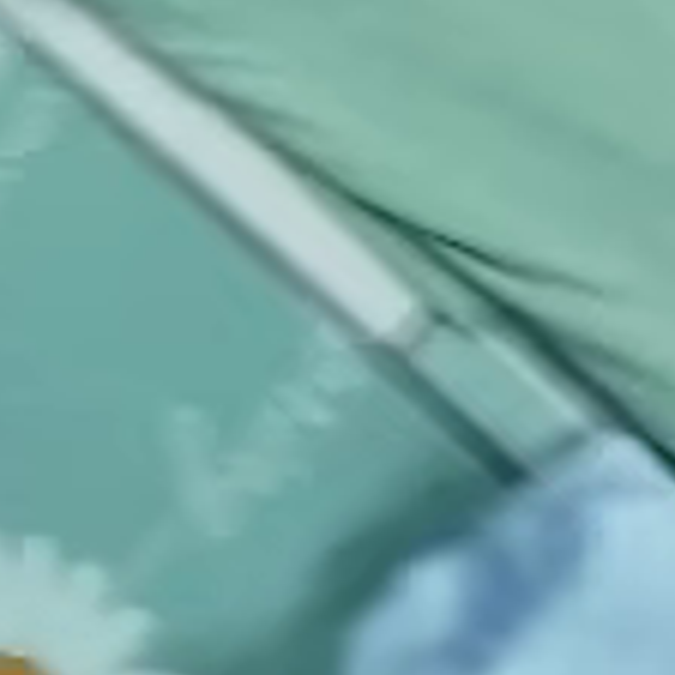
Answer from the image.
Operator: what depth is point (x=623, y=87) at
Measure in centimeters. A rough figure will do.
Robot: Somewhere near 50 cm.
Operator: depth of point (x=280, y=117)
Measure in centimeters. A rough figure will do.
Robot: Its depth is about 50 cm.
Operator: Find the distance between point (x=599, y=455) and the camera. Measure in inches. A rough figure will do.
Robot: I'd say 19 in.
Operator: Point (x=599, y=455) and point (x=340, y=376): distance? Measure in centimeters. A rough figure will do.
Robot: It's about 9 cm.
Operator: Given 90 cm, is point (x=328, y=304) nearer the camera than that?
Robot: Yes.
